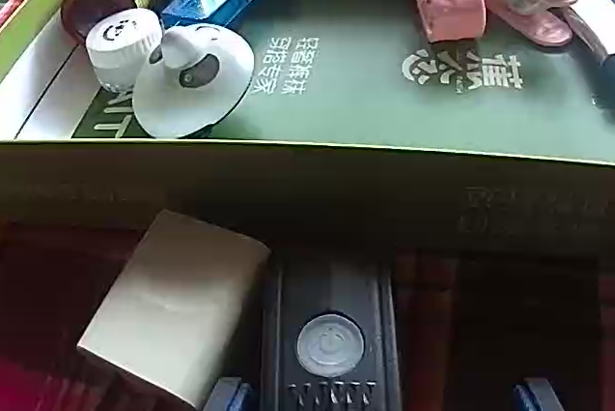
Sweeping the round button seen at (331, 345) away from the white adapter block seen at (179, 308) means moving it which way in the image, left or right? right
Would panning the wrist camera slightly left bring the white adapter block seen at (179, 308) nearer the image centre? yes
